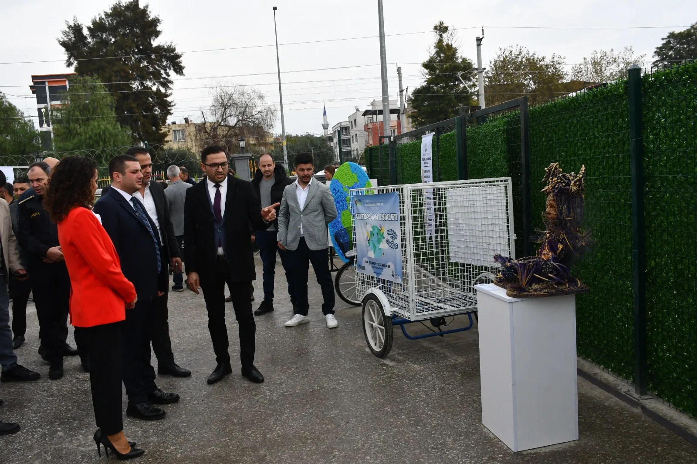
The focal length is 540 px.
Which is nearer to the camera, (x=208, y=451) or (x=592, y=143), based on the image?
(x=208, y=451)

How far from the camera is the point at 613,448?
322cm

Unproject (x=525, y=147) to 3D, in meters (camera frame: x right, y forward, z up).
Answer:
(1.65, 5.07, 0.79)

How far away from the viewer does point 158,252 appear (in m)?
4.54

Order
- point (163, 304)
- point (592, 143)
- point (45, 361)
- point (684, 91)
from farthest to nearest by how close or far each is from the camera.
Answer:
point (45, 361)
point (163, 304)
point (592, 143)
point (684, 91)

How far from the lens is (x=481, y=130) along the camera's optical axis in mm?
6203

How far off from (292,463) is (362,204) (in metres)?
2.69

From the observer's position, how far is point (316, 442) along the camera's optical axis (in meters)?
3.60

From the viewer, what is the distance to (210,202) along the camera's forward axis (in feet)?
15.8

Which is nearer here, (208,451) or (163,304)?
(208,451)

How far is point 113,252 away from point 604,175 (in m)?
3.54

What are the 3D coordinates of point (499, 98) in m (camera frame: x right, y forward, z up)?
(10.77, 38.66, 9.53)

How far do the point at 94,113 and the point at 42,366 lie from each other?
129 ft

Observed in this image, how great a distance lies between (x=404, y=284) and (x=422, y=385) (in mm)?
890

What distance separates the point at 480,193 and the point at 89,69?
45.7 meters

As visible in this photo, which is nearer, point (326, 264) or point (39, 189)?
point (39, 189)

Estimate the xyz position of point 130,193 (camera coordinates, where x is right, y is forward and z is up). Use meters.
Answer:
(-1.68, 4.19, 0.29)

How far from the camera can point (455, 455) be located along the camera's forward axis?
328 centimetres

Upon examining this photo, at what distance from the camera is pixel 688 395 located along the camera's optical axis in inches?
133

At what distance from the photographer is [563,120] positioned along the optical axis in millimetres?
4617

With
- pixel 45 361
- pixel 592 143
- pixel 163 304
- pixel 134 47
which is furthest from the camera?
pixel 134 47

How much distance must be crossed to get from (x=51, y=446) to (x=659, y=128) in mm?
4637

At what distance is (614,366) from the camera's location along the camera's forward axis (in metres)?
4.21
